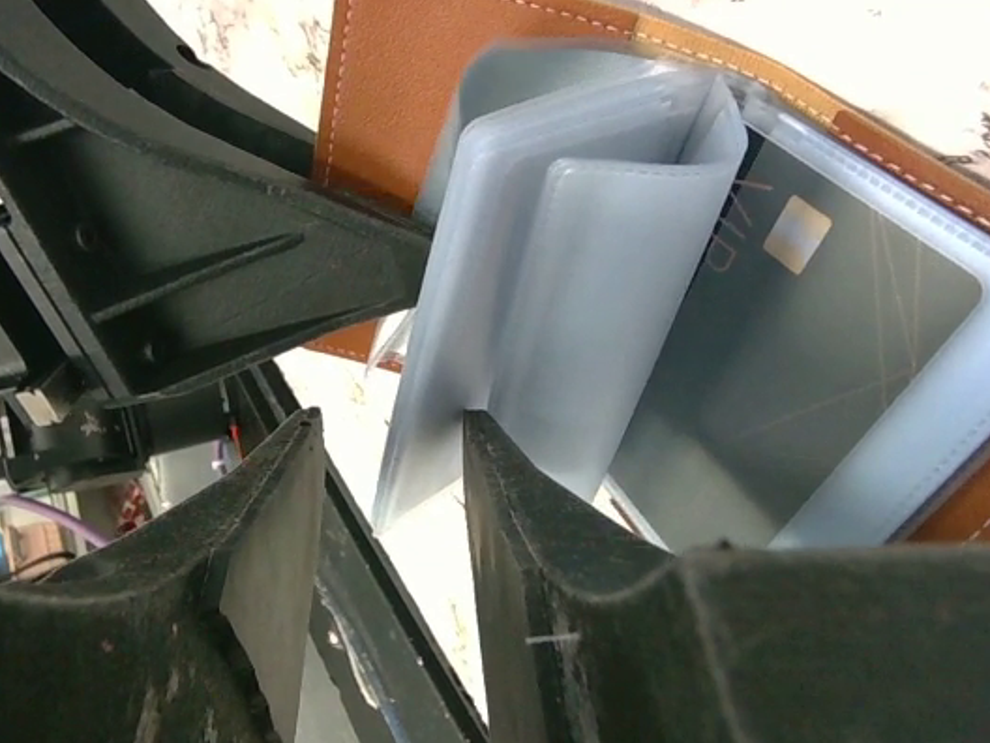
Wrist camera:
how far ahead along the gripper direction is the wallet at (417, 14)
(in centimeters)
5.5 cm
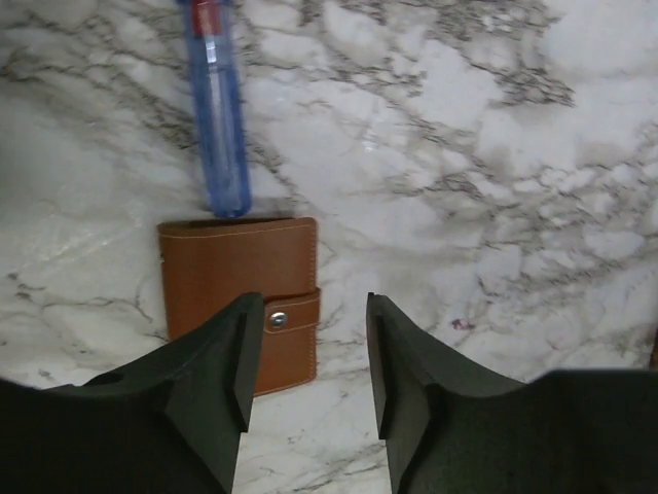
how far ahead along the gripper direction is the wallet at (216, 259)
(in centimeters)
4.1 cm
